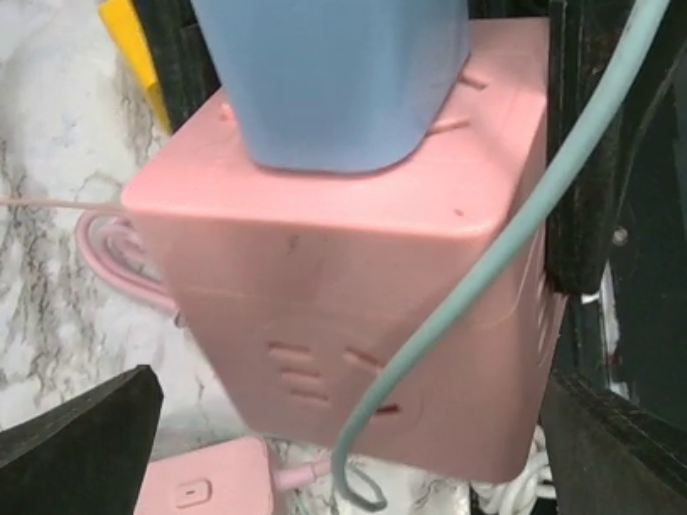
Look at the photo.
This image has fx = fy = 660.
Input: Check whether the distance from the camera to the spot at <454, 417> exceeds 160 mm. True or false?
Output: False
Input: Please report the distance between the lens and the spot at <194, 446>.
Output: Approximately 377 mm
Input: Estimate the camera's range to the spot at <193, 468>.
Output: Approximately 317 mm
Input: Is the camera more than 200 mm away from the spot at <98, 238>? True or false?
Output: True
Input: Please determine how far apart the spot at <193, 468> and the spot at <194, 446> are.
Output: Approximately 61 mm
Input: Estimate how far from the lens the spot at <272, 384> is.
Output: Approximately 119 mm
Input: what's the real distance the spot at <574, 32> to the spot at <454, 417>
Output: Approximately 60 mm
